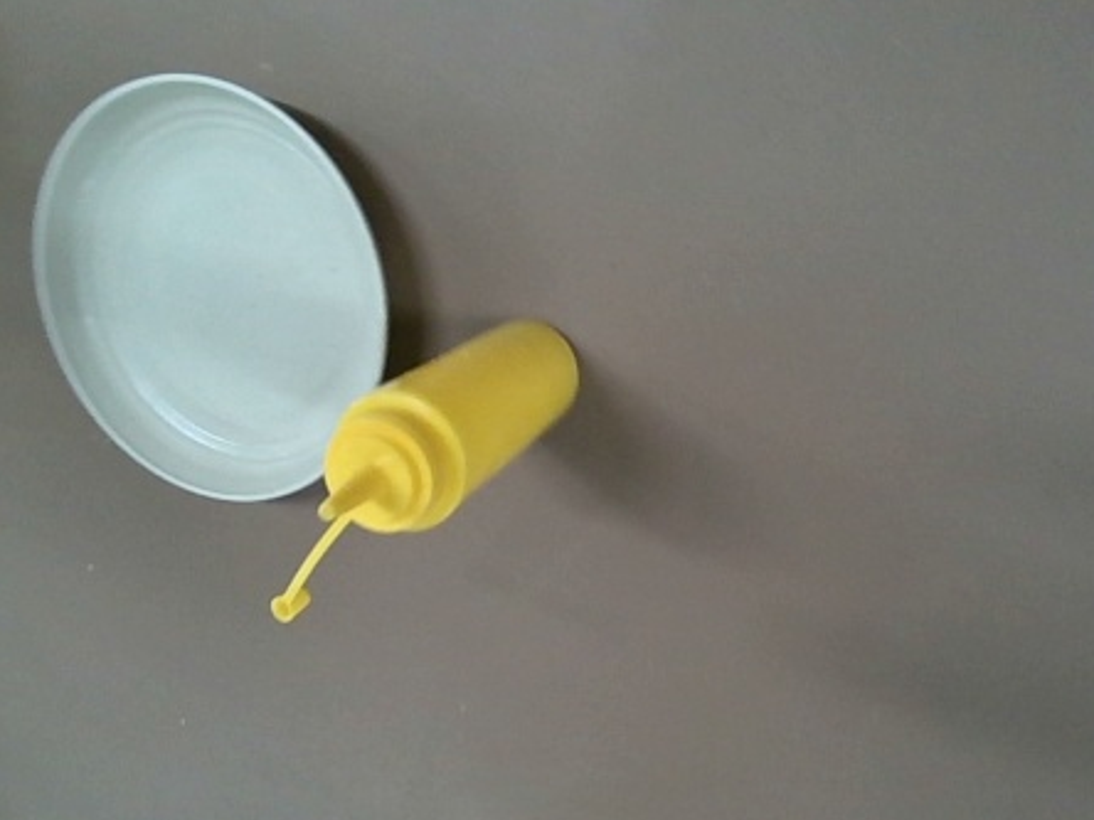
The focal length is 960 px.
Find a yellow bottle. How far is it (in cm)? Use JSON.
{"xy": [420, 442], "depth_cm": 29.1}
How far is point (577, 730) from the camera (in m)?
0.482
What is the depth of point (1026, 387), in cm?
35.4
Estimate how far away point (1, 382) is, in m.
0.553
